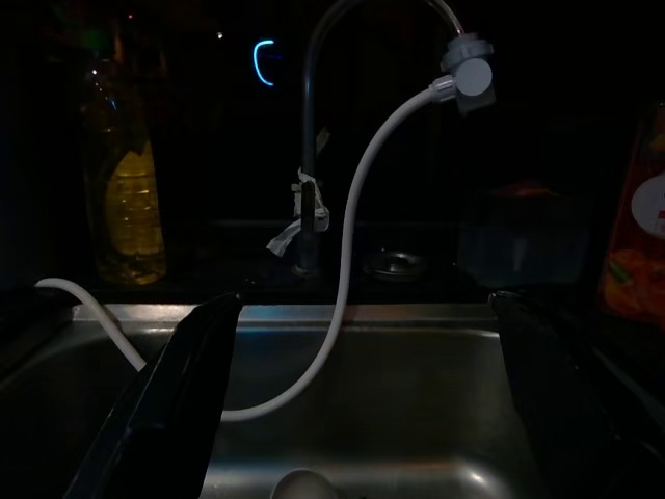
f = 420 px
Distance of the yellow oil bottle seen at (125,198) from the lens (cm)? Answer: 45 cm
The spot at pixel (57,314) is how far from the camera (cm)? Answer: 43 cm
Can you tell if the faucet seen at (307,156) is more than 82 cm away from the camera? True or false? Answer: False
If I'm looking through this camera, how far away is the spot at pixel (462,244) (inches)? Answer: 20 in
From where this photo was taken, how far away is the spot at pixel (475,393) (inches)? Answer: 18 in
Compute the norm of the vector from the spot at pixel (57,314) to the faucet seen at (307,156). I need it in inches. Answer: 12 in
